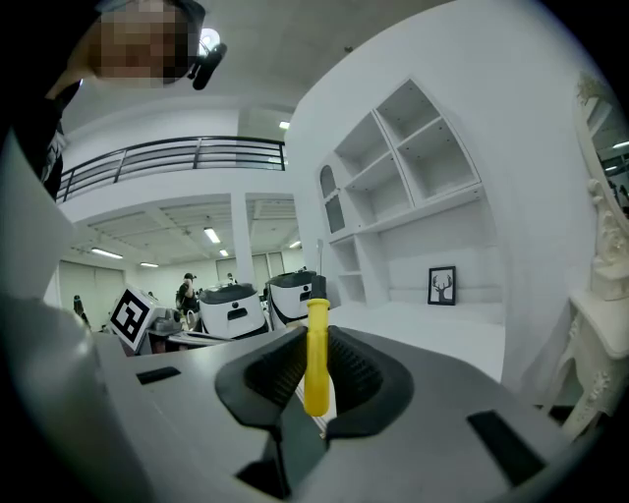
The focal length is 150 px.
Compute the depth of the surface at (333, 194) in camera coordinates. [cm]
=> around 109 centimetres
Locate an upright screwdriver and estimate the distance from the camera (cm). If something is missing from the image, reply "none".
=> (316, 378), 9 centimetres
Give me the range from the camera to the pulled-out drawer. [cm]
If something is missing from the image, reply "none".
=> none
